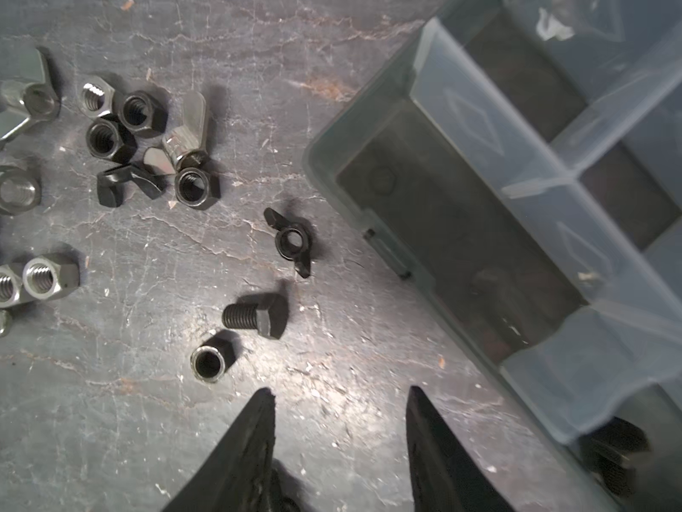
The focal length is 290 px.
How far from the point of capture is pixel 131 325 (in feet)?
0.592

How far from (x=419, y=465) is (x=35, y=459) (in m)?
0.258

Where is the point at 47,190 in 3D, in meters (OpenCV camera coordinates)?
(-0.184, -0.038, 0.178)

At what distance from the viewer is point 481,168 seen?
145mm

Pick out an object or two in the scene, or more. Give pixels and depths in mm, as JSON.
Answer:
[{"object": "black screw", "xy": [255, 318], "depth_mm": 157}, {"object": "grey organizer box", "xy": [460, 89], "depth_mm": 110}, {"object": "black nut", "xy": [210, 362], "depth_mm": 173}]

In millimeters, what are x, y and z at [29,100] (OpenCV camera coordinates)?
(-178, -82, 160)

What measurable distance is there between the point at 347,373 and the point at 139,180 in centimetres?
15.9

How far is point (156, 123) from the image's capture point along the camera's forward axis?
16.2 cm

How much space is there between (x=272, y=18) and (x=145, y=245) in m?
0.146

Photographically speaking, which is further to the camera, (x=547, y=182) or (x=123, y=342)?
(x=123, y=342)

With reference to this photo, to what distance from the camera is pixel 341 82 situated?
15.9cm

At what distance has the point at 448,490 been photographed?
61mm

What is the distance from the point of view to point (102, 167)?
0.175 metres

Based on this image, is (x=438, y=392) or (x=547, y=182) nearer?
(x=547, y=182)

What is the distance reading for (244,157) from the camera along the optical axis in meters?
0.167

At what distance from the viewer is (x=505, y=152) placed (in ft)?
0.380

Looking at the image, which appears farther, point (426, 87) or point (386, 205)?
point (386, 205)

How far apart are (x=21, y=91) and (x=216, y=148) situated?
10.9 cm
